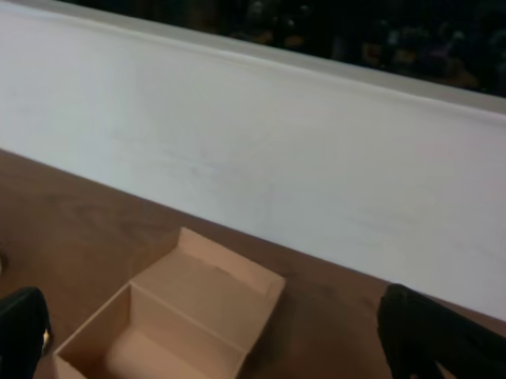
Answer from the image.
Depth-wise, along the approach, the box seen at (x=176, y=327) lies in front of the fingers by 28.1 centimeters.
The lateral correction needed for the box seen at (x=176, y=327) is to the left.
